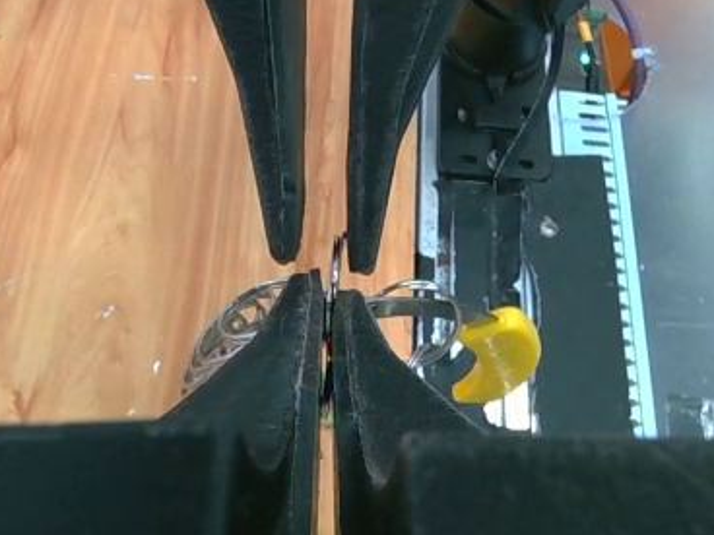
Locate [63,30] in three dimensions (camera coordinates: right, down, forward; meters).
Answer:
(-0.196, -0.158, 0.487)

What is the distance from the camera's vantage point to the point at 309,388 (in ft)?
0.303

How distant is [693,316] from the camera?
0.446 metres

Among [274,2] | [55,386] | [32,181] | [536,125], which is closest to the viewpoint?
[274,2]

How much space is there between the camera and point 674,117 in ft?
1.640

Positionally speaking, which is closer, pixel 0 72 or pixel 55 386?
pixel 55 386

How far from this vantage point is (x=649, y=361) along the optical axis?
1.423 ft

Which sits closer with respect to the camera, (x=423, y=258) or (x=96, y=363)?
(x=96, y=363)

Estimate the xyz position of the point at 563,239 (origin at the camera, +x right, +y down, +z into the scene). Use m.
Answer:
(0.123, -0.017, 0.456)

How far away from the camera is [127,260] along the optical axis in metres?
0.431

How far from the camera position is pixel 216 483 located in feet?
0.118

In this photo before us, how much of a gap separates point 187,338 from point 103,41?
0.702 feet

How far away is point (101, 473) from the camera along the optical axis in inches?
1.31

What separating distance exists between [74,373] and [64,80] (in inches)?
7.58

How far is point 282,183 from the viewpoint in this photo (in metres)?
0.139

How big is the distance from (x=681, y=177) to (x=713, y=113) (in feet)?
0.194

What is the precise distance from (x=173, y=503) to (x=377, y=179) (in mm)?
108

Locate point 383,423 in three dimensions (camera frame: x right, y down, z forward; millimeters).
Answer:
(3, 16, 81)

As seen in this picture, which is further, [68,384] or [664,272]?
[664,272]

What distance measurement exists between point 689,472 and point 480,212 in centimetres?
43.4

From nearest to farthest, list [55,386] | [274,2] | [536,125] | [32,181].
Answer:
[274,2] < [55,386] < [32,181] < [536,125]

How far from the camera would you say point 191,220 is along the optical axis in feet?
1.455

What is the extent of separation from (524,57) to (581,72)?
0.068 metres
